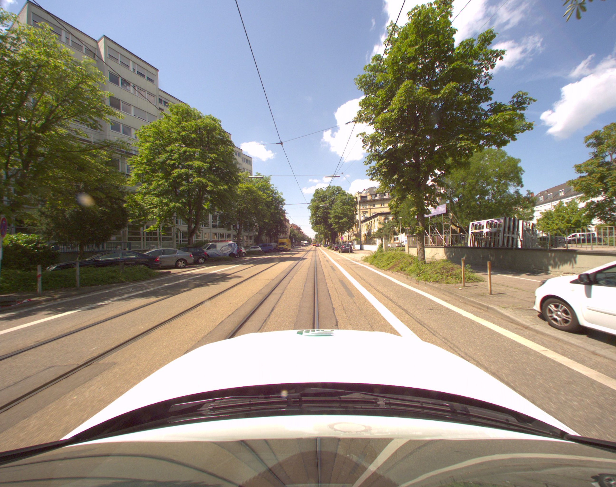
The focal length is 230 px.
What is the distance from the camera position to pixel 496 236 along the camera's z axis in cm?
1355

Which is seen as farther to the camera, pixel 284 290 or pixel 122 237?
pixel 122 237

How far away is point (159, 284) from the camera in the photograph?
9.73 meters

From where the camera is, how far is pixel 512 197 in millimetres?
28286

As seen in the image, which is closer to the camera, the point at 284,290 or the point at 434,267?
the point at 284,290

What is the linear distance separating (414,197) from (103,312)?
1120cm

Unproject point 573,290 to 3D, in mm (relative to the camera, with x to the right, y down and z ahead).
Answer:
(4308, 787, 3802)

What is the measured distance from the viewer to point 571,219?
46641 millimetres

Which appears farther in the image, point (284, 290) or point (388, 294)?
point (284, 290)

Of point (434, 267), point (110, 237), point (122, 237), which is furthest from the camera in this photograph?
point (122, 237)

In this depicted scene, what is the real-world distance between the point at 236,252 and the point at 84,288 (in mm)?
17905

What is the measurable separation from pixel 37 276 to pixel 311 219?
59492 mm

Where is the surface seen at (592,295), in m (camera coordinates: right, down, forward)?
(4.30, 0.81, 3.54)

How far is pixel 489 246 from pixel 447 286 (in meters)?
8.71

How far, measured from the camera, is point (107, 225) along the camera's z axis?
54.6 ft

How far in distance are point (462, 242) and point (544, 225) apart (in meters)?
55.1

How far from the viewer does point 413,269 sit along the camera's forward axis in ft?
31.5

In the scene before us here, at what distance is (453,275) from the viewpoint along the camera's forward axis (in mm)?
8609

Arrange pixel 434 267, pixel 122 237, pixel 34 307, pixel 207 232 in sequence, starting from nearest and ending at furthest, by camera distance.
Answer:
pixel 34 307 → pixel 434 267 → pixel 122 237 → pixel 207 232

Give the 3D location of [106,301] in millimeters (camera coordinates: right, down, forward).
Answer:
(-5937, 1700, 6650)

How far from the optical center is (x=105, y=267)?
1092 centimetres

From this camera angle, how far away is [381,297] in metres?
6.48

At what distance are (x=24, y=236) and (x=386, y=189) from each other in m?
21.1
